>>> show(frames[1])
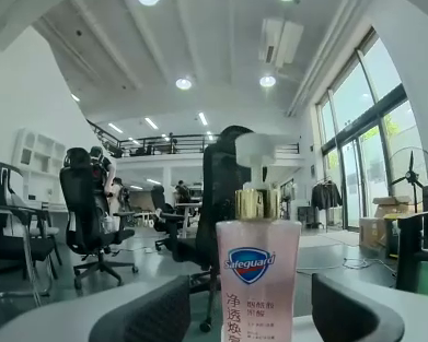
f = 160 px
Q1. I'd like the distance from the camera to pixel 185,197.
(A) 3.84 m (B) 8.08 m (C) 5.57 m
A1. (C) 5.57 m

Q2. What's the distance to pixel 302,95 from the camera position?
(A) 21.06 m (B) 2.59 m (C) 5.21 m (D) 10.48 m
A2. (C) 5.21 m

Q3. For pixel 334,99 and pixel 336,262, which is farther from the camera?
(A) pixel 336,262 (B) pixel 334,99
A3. (B) pixel 334,99

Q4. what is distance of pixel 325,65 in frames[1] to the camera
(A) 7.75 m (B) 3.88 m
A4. (B) 3.88 m

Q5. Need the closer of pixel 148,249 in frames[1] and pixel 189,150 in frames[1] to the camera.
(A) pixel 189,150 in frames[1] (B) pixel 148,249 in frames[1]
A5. (B) pixel 148,249 in frames[1]

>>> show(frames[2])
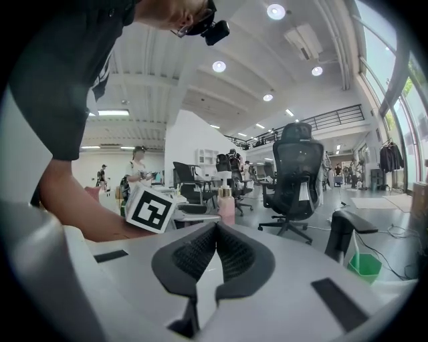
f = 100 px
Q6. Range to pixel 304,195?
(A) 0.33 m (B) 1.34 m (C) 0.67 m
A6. (C) 0.67 m

